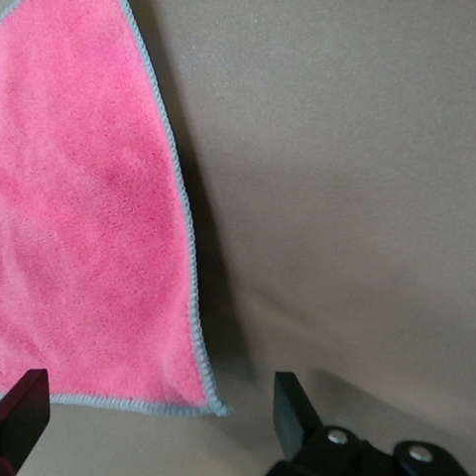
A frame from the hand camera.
Input: how much further does the gripper need to advance to be level with the towel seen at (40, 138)
Output: about 75 mm
Input: Going by the picture from the wrist, should the gripper shift up or shift down to point at the towel?
Output: up
Input: Operator question: is the towel to the gripper's left in this view?
Output: yes
